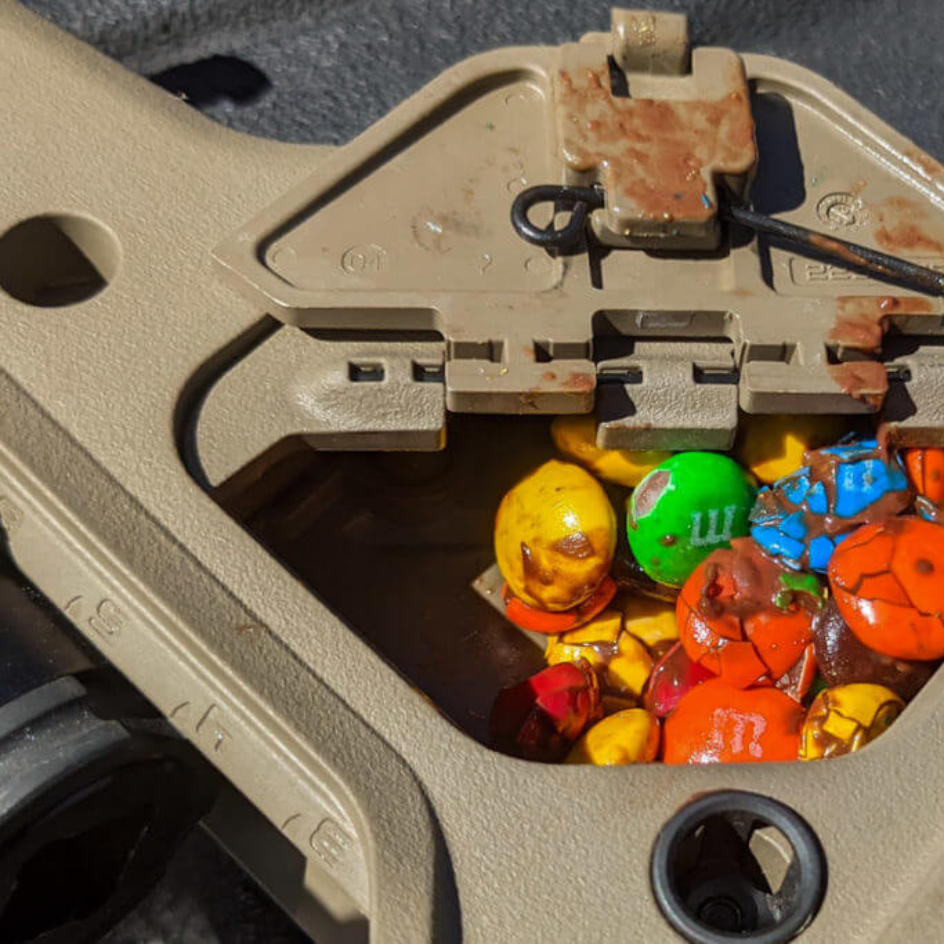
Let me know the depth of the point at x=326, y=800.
16.2 cm
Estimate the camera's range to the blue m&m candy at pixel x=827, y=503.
18.3 cm
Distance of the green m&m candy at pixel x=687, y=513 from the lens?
18.4 cm
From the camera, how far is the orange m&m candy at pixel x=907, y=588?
17.6 cm
